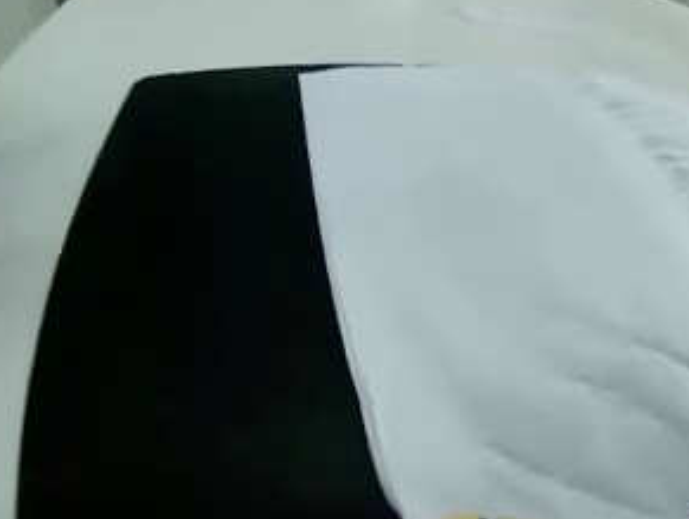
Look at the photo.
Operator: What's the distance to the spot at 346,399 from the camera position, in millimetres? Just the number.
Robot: 144
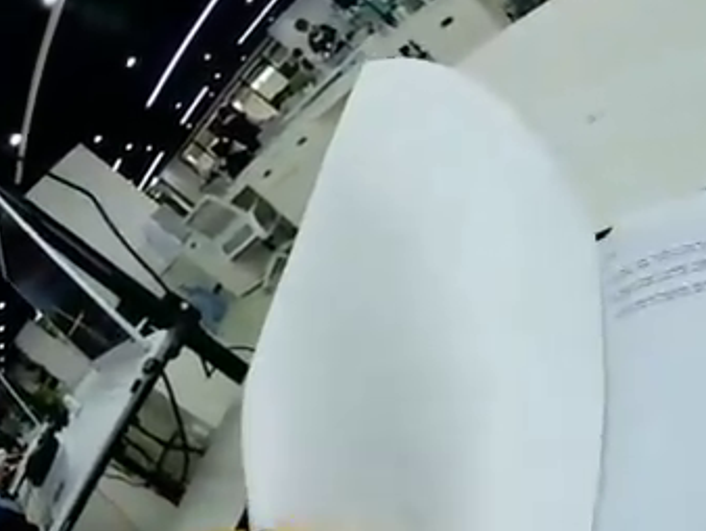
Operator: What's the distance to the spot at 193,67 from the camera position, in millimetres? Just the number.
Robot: 5089
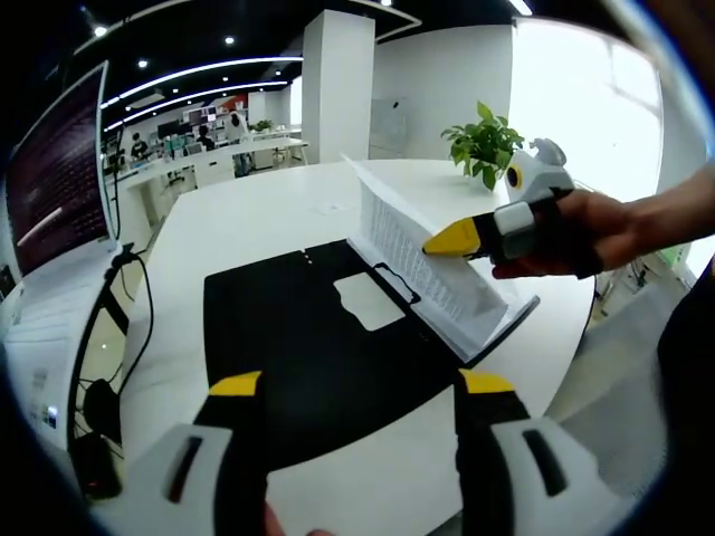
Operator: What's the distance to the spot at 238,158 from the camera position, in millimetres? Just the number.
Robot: 3639
